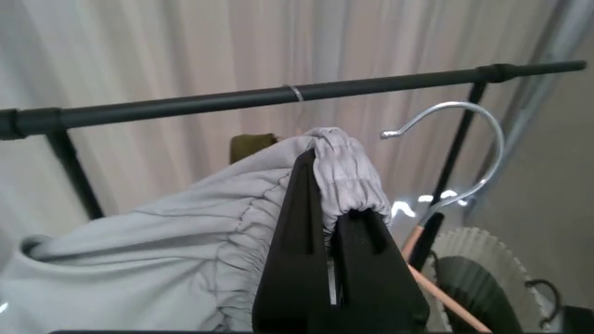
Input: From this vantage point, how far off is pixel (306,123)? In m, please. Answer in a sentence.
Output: Looking through the camera, pixel (306,123) is about 1.29 meters away.
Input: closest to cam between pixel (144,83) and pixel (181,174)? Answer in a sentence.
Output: Pixel (144,83) and pixel (181,174) differ in depth, and the closer of them is pixel (144,83).
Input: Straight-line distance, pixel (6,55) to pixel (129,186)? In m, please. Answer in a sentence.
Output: As the crow flies, pixel (6,55) to pixel (129,186) is 0.58 meters.
